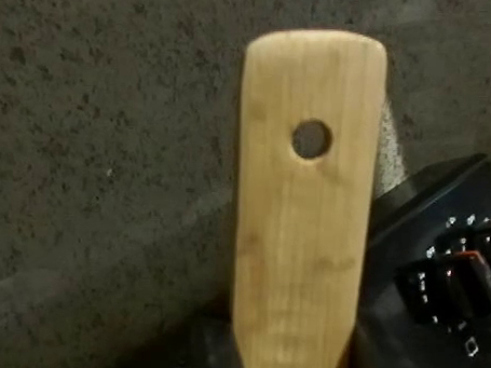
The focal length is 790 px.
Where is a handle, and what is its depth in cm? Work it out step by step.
Position in the image: (313, 70)
Opposite edges: (235, 258), (361, 273)
Size in the image = sqrt((361 - 235)**2 + (273 - 258)**2) = 127 px
True size ~ 2.4 cm
Distance = focal length * true size / size in the image = 790 * 2.4 / 127 = 14.9 cm
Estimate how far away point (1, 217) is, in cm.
47.2
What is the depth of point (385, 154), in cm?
75.9
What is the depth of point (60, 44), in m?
0.496
